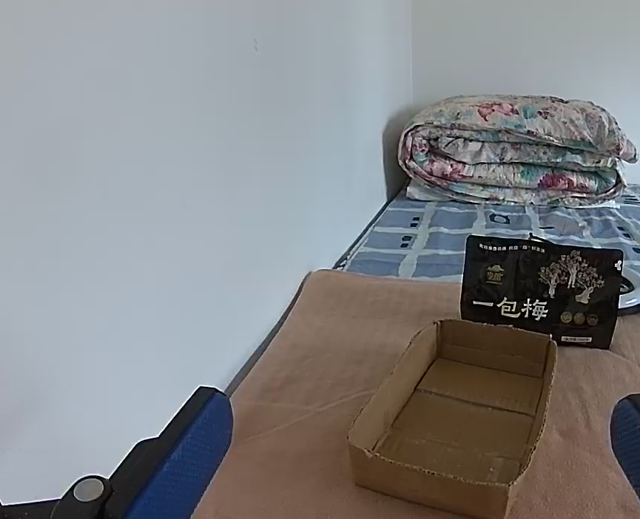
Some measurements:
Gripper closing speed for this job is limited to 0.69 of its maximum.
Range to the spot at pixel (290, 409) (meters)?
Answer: 0.545 m
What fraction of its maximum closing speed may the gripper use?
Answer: 0.69 of maximum
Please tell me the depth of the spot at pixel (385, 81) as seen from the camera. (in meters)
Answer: 1.312 m
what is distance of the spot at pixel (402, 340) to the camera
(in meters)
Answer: 0.664 m
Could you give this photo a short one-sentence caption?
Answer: A shallow cardboard box and a black packet sit on a bed with a floral quilt at the far end.
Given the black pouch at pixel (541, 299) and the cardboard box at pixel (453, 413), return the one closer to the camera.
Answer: the cardboard box
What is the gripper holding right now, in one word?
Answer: Nothing
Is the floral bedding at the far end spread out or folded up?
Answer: Folded up
